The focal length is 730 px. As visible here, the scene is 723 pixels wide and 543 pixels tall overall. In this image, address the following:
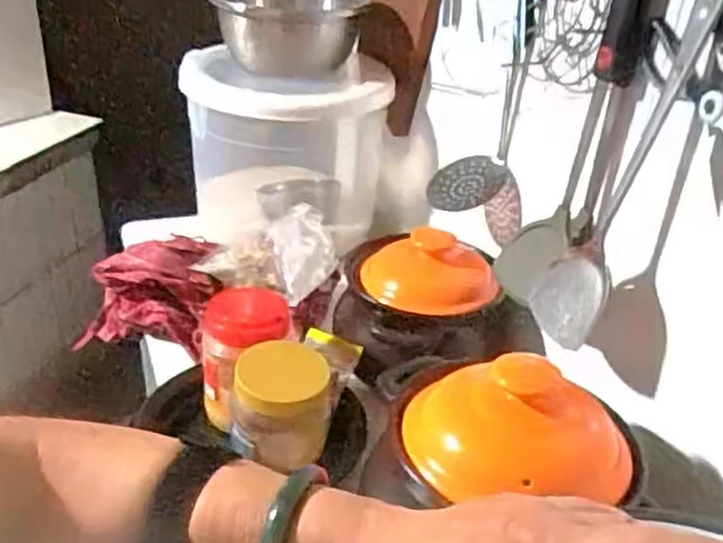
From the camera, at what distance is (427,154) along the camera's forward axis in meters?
1.22

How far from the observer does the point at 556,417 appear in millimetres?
587

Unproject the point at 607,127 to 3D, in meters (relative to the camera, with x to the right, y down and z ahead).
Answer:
(0.245, -0.141, 0.753)

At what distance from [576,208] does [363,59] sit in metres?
0.56

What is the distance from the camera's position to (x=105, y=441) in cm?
35.8

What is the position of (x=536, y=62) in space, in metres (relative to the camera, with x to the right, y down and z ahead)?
(0.193, -0.227, 0.835)

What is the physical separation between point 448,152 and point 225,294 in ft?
1.64

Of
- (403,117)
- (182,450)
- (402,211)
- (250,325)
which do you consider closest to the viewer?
(182,450)

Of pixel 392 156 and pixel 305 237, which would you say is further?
pixel 392 156

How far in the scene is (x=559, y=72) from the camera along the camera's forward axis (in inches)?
31.15

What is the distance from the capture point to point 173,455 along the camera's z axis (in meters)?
0.36

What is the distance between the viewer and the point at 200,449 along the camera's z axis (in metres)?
0.36

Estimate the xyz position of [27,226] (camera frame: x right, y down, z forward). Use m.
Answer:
(-0.806, -0.106, 1.777)

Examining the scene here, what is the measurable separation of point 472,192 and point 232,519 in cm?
66.7

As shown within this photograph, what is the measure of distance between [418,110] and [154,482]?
900mm

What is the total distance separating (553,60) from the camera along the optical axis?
0.80 metres

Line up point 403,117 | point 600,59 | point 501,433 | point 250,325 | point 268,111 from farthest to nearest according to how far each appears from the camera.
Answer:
point 403,117
point 268,111
point 250,325
point 600,59
point 501,433

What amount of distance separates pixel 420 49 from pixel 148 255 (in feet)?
1.63

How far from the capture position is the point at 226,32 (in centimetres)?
110.9

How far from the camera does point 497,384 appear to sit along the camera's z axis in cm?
60.0

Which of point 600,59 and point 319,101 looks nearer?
point 600,59

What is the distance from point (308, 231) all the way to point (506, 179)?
28.4 centimetres

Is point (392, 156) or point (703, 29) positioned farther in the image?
point (392, 156)
